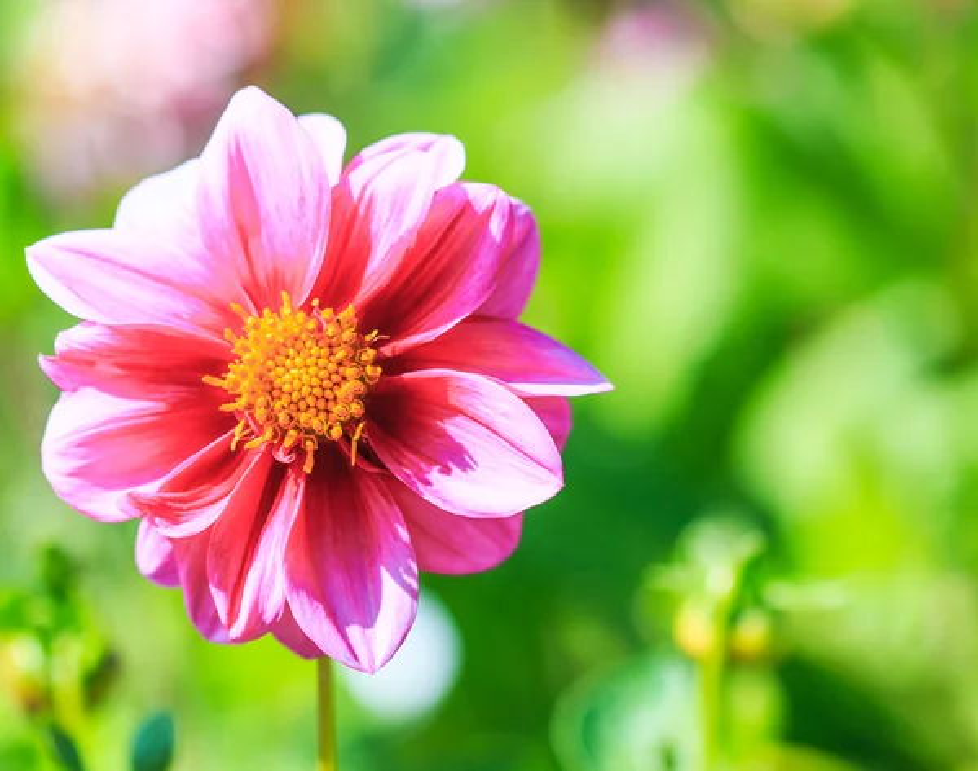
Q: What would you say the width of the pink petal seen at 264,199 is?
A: Around 1.8cm, I'd say.
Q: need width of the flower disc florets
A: Maybe 2.5cm.
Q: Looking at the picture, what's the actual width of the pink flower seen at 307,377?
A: Somewhere near 7.3cm.
